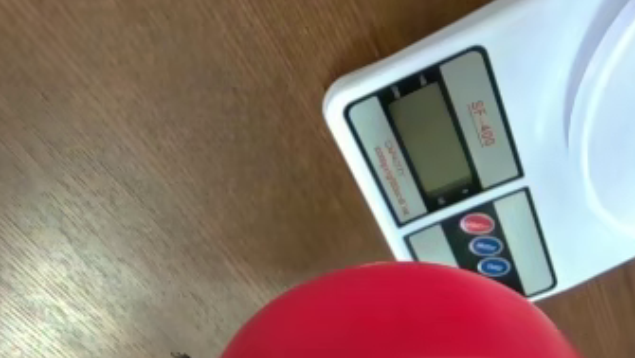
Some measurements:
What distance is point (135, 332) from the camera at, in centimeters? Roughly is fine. Its depth is about 29 centimeters.
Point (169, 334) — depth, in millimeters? It's about 297 millimeters away.
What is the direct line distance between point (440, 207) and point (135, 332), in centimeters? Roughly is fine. Roughly 15 centimeters.
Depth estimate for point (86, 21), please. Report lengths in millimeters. I'd estimate 211 millimeters.
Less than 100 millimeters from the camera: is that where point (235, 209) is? No.
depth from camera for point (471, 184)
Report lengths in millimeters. The camera is 272 millimeters from point (471, 184).
